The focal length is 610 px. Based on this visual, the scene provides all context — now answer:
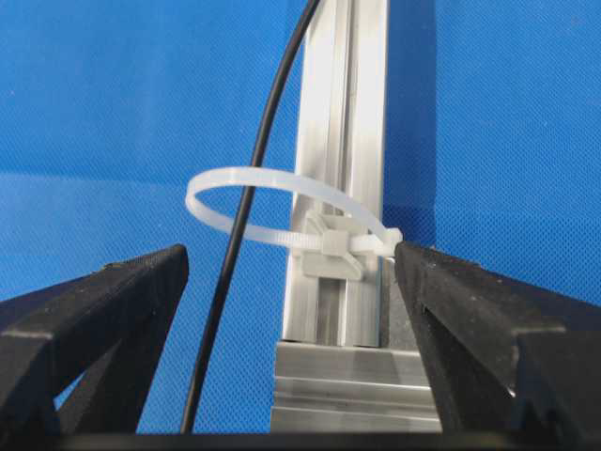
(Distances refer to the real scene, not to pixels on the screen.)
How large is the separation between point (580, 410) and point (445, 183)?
0.552 ft

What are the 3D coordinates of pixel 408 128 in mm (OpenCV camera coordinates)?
(44, -42, 239)

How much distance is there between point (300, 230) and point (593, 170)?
11.8 centimetres

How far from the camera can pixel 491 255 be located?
22.1 cm

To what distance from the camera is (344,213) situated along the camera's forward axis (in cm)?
20.0

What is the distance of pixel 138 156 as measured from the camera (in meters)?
0.239

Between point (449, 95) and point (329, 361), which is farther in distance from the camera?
point (449, 95)

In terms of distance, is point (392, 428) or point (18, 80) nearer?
point (392, 428)

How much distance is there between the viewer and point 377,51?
0.724ft

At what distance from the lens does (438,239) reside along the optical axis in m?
0.224

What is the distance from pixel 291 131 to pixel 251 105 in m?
0.020

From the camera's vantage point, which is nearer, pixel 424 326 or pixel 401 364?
pixel 424 326

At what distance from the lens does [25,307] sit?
9.6 centimetres

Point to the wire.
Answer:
(237,235)

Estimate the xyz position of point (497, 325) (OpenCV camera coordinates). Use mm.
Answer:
(30, 14, 92)

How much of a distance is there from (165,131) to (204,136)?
0.016 m

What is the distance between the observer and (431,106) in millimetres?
242

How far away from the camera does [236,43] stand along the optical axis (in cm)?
25.4
